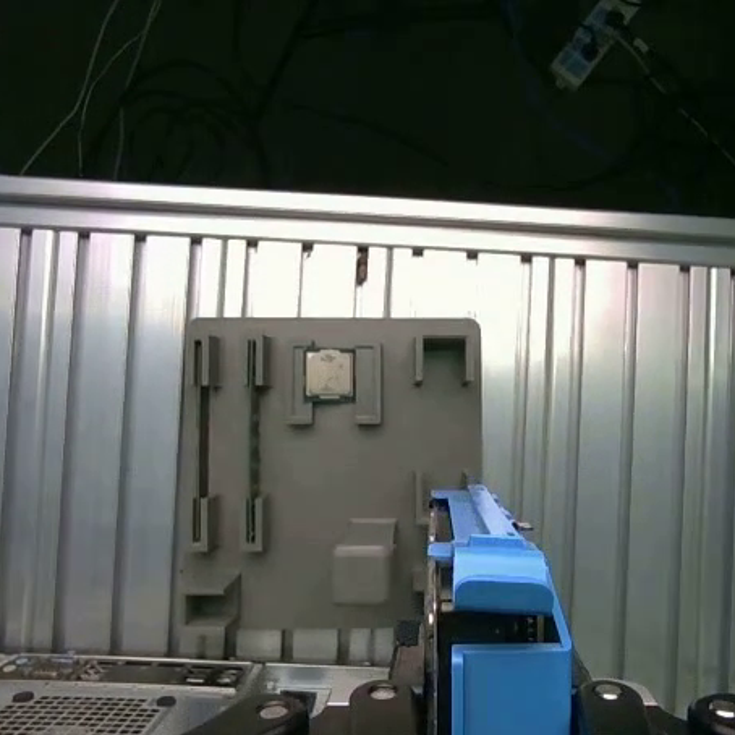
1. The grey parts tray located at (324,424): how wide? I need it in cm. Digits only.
17.7
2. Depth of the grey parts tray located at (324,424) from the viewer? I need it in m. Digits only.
0.446
